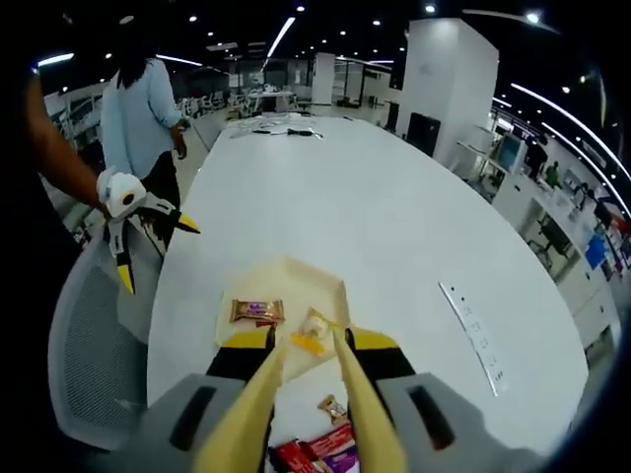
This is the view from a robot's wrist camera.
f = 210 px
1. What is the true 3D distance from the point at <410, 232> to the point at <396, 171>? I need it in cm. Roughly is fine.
39 centimetres.
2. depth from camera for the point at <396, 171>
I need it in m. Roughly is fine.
0.78 metres.
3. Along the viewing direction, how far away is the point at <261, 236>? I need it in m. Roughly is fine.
0.46 metres.
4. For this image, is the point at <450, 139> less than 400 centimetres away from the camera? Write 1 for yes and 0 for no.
1
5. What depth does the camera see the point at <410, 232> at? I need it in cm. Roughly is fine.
50 centimetres.
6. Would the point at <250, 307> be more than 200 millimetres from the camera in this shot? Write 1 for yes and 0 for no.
1
